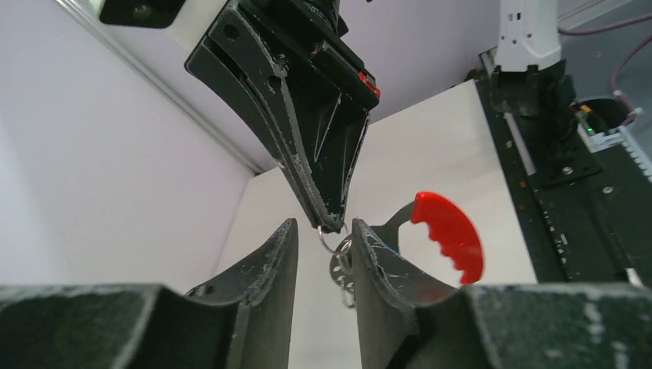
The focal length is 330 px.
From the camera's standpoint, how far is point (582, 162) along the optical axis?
45.5 cm

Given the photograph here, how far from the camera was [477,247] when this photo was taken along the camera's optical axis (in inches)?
7.45

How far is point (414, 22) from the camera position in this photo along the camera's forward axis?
0.715 meters

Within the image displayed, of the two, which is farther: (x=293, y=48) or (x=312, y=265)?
(x=312, y=265)

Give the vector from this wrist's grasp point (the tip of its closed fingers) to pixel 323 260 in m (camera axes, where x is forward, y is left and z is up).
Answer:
(0.502, 0.007, -0.129)

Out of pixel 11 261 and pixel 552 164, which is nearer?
pixel 552 164

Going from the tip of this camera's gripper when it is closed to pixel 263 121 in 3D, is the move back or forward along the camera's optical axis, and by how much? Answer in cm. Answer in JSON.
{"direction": "forward", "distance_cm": 3.1}

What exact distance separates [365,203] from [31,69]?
717mm

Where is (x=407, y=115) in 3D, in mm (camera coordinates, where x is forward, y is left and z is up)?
(775, -188, 164)

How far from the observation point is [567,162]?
46.6 centimetres

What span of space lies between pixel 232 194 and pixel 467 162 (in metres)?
0.682

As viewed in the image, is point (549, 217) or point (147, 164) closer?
point (549, 217)

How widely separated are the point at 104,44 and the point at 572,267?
1024 millimetres

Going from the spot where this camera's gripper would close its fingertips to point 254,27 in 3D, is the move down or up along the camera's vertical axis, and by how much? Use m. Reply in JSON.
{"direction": "up", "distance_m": 0.097}

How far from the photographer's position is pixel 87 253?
63.6cm

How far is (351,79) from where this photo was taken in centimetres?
19.3

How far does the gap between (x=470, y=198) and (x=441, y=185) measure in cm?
6.4

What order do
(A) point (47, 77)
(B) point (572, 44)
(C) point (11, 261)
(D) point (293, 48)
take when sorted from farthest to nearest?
(A) point (47, 77), (B) point (572, 44), (C) point (11, 261), (D) point (293, 48)

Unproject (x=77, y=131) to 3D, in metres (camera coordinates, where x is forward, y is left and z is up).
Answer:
(0.686, 0.525, 0.115)

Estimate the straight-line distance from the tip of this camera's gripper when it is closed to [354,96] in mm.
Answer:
90

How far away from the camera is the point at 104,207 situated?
0.688m

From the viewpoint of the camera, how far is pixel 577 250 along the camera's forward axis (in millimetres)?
401

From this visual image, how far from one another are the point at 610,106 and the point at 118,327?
0.647 meters

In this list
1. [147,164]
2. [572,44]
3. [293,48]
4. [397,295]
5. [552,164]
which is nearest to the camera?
[397,295]

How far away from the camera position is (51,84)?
0.669 metres

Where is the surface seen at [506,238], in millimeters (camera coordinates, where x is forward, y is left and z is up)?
(467, -254, -75)

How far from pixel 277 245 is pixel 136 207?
758 mm
